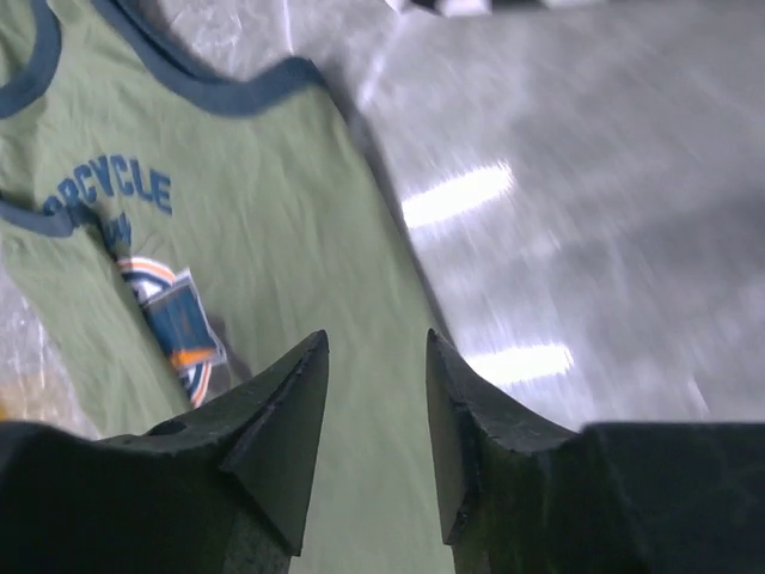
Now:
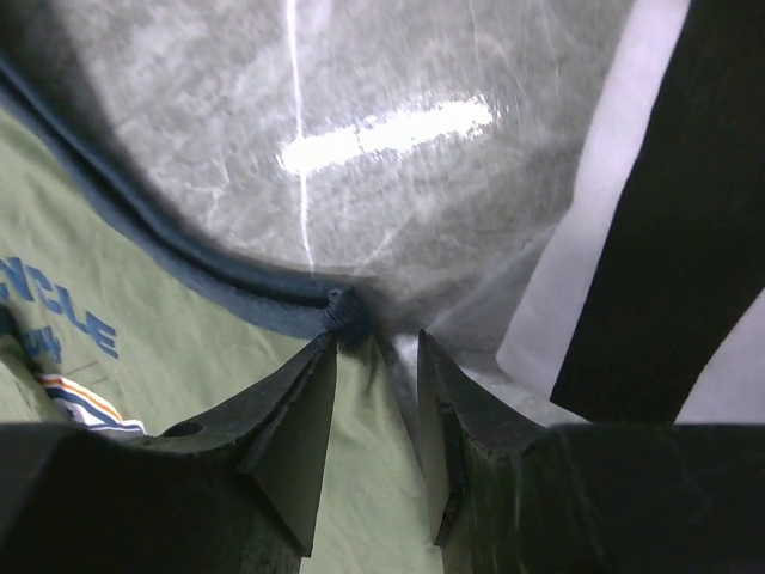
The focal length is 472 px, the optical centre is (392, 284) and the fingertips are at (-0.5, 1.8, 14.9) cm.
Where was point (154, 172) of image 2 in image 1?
[195, 45]
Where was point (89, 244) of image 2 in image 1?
[153, 115]
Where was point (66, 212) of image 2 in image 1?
[139, 99]
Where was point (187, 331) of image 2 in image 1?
[216, 151]
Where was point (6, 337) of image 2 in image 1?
[95, 231]
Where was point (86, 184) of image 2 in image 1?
[151, 56]
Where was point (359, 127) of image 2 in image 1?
out of view
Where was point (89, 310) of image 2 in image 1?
[152, 166]
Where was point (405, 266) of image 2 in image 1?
[351, 35]
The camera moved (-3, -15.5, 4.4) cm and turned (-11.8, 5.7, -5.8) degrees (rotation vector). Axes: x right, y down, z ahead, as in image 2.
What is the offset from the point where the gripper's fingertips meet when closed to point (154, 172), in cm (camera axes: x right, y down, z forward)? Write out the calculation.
In image 1: (195, 45)
Lens distortion: small
Corrected for the turn = (195, 45) rotated by (11.8, -5.7, 5.8) degrees = (138, -138)
Disparity in y = -138 − 172 = -310 px
Pixels from centre = -138 − 284 = -422 px
Depth = (focal length × move down − pixels from centre × move ahead) ÷ disparity = (472 × (-15.5) − (-422) × 4.4) ÷ (-310) = (-7316 − (-1856.8)) ÷ (-310) = -5459.2 ÷ (-310) = 17.6 cm
Right of the camera = (x − centre x) × depth ÷ focal length = (154 − 392) × 17.6 ÷ 472 = -8.9 cm
Down from the camera = (y − centre y) × depth ÷ focal length = (172 − 284) × 17.6 ÷ 472 = -4.2 cm
From the fingertips = (right, down, depth) − fingertips = (-8.9, -4.2, 17.6) − (-0.5, 1.8, 14.9) = (-8.4, -6.0, 2.7) cm
Would closing now pinch that exact spot? no
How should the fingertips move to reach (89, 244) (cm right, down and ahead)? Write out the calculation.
In image 1: (153, 115)
Lens distortion: small
Corrected for the turn = (153, 115) rotated by (11.8, -5.7, 5.8) degrees = (86, -52)
Disparity in y = -52 − 244 = -296 px
Pixels from centre = -52 − 284 = -336 px
Depth = (focal length × move down − pixels from centre × move ahead) ÷ disparity = (472 × (-15.5) − (-336) × 4.4) ÷ (-296) = (-7316 − (-1478.4)) ÷ (-296) = -5837.6 ÷ (-296) = 19.7 cm
Right of the camera ≈ -12.8 cm
Down from the camera ≈ -1.7 cm
From the fingertips = (right, down, depth) − fingertips = (-12.8, -1.7, 19.7) − (-0.5, 1.8, 14.9) = (-12.3, -3.5, 4.8) cm
Would closing now pinch that exact spot? no
